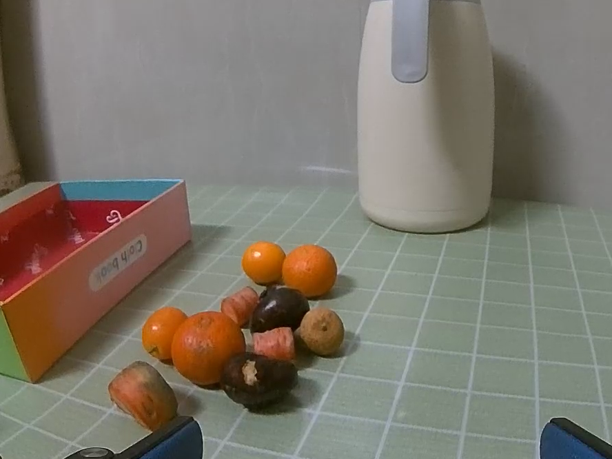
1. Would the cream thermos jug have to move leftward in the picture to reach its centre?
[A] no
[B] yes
B
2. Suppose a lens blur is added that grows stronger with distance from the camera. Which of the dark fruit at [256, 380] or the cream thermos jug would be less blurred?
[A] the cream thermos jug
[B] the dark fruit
B
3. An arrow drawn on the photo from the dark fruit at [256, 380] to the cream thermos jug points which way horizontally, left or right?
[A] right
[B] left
A
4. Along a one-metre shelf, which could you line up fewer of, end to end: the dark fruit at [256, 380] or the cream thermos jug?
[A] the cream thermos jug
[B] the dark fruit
A
